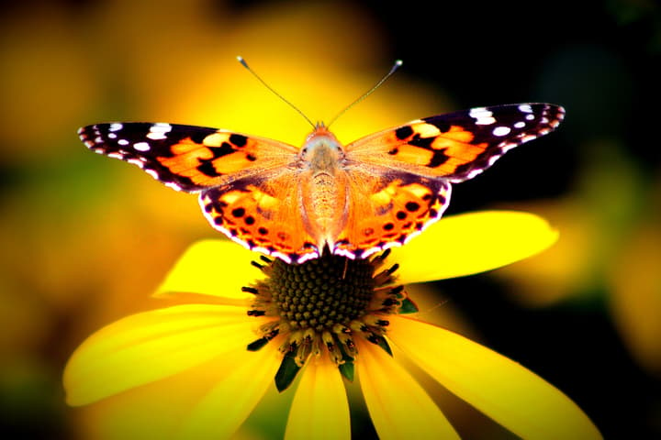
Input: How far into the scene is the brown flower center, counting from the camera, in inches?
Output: 4.7
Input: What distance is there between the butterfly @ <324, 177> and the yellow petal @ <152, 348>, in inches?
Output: 1.1
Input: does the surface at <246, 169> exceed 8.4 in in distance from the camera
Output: No.
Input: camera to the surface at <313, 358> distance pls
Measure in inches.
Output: 4.6
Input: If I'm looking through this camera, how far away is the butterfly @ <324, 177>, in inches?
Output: 4.8
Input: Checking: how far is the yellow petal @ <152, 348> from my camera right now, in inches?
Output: 4.6
